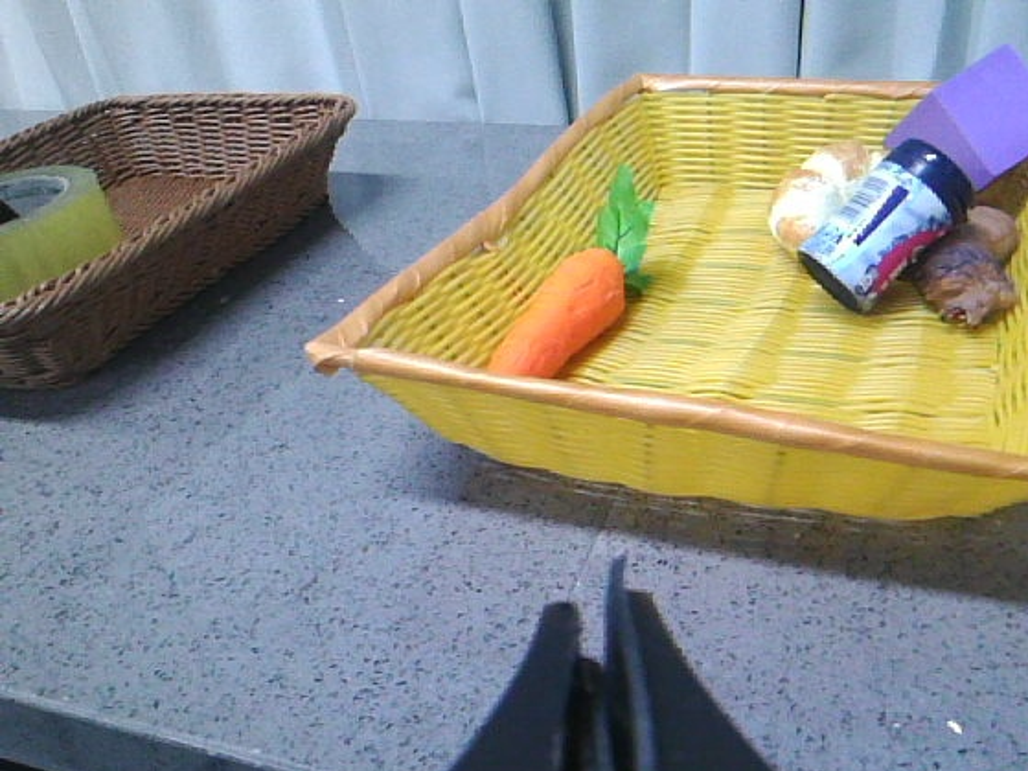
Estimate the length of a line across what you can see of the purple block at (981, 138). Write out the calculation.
True size ~ 5.9 cm
Opposite edges: (942, 83), (1005, 171)
Size in the image = sqrt((1005 - 942)**2 + (171 - 83)**2) = 108 px
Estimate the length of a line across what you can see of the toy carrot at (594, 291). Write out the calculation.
True size ~ 4.1 cm
Opposite edges: (558, 267), (623, 312)
Size in the image = sqrt((623 - 558)**2 + (312 - 267)**2) = 79 px
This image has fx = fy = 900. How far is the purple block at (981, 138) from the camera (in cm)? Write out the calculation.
Distance from the camera = focal length * true size / size in the image = 900 * 5.9 / 108 = 49.2 cm
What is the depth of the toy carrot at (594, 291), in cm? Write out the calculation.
Distance from the camera = focal length * true size / size in the image = 900 * 4.1 / 79 = 46.7 cm
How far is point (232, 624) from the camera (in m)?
0.337
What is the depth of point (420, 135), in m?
0.798
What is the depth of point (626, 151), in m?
0.588
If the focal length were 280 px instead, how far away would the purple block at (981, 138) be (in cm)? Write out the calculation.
Distance from the camera = focal length * true size / size in the image = 280 * 5.9 / 108 = 15.3 cm
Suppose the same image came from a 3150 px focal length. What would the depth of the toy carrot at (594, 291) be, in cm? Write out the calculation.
Distance from the camera = focal length * true size / size in the image = 3150 * 4.1 / 79 = 163.5 cm
